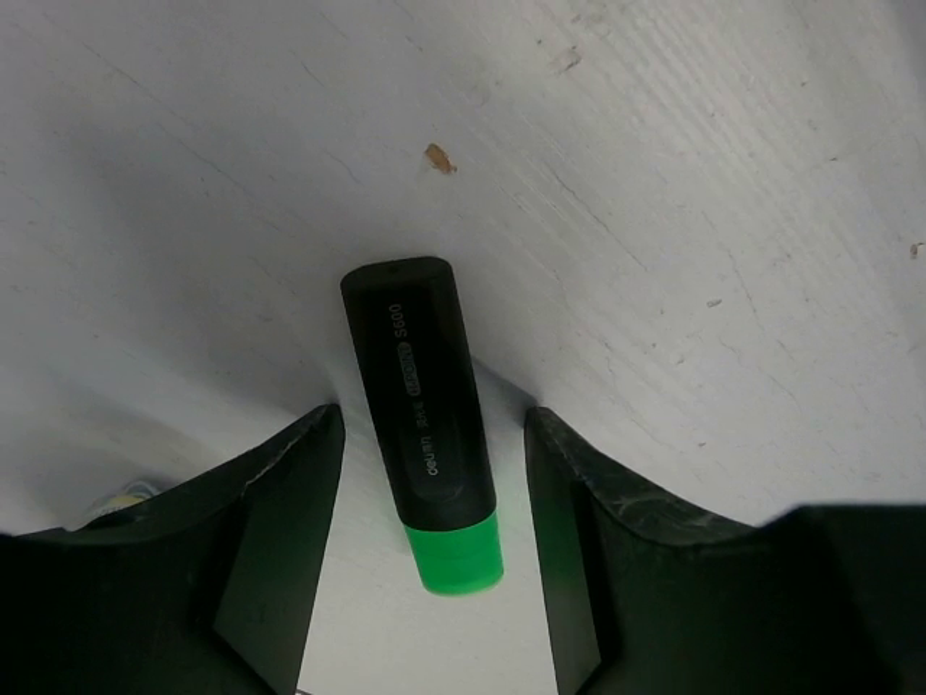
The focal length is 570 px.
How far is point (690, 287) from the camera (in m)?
0.128
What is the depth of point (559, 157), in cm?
11.1
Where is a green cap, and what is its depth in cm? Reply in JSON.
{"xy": [457, 561], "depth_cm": 15.3}
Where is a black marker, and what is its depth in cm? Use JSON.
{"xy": [402, 303], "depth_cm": 11.8}
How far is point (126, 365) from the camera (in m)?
0.140
